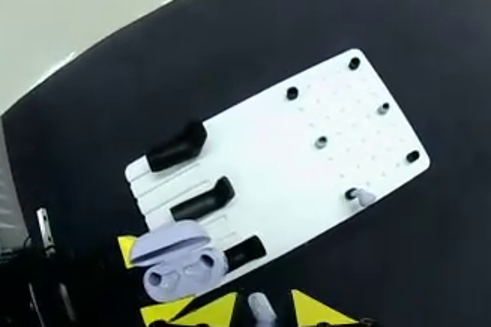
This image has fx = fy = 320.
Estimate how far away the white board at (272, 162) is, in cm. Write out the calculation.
True span ≈ 15.8 cm
Endpoints: (239, 104), (314, 237)
Apparent span = √((314 − 239)² + (237 − 104)²) = 153 px
Distance = focal length × true span ÷ apparent span = 320 × 15.8 ÷ 153 = 33.0 cm
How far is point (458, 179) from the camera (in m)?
0.317
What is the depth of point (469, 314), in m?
0.293
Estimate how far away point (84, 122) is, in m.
0.332
